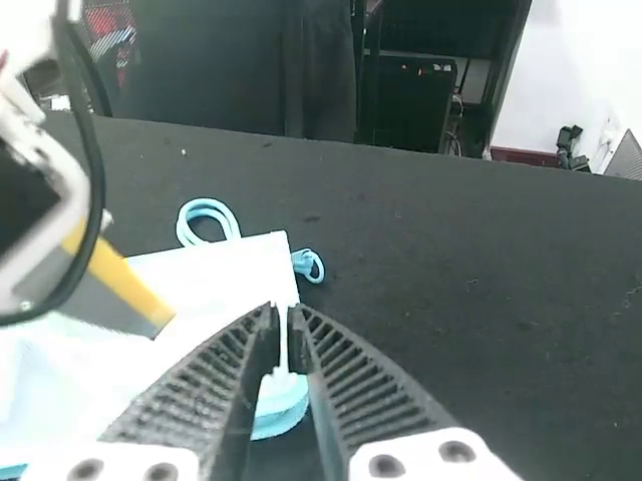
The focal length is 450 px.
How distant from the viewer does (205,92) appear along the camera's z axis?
684mm

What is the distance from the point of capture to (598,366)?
0.251 meters

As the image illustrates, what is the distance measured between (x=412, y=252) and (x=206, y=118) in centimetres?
49.6

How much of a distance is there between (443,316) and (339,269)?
0.243 feet

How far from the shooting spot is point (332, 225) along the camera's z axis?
1.115 feet

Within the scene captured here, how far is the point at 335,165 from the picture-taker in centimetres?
39.7

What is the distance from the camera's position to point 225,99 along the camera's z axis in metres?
0.683

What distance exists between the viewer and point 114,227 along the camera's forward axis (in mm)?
351

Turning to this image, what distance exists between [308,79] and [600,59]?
0.905m

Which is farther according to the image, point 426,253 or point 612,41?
point 612,41

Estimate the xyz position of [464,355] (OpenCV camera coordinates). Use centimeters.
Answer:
(8.5, 6.8, 25.9)

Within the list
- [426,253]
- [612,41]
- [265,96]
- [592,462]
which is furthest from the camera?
[612,41]

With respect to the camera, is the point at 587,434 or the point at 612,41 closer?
the point at 587,434

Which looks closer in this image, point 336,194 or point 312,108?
point 336,194

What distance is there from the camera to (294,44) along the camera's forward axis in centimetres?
60.5

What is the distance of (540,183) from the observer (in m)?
0.365

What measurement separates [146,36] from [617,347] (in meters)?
0.666

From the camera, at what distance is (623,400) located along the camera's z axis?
23.6 centimetres

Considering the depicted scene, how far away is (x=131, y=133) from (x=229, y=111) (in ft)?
0.860

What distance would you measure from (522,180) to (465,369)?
18.6 cm

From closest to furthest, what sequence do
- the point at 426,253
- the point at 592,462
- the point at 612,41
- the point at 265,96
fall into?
the point at 592,462, the point at 426,253, the point at 265,96, the point at 612,41

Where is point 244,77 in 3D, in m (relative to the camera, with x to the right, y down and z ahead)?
(-0.103, -0.227, 0.657)

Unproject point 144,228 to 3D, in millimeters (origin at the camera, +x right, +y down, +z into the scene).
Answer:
(-129, -4, 346)
